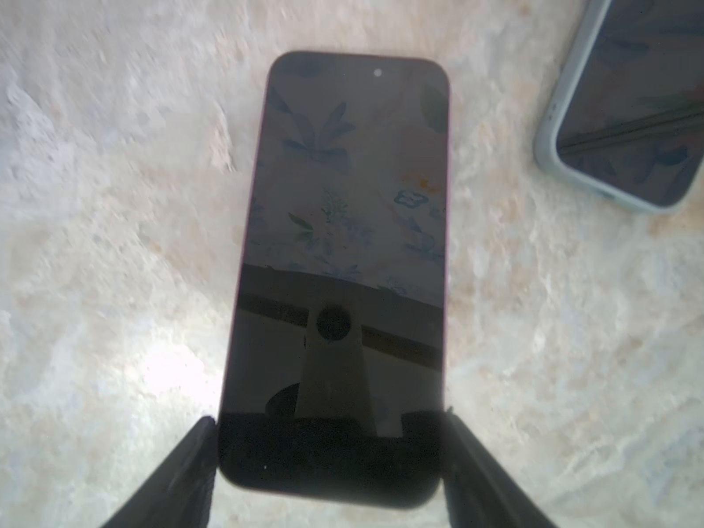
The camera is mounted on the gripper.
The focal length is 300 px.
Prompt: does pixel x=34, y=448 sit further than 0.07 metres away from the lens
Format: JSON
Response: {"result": true}

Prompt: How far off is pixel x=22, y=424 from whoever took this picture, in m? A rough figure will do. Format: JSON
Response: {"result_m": 0.12}

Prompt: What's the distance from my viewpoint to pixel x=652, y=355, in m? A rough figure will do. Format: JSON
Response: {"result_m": 0.17}

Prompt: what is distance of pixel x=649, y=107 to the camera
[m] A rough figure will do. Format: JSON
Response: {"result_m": 0.14}

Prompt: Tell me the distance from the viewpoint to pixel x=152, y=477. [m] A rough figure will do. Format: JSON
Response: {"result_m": 0.06}

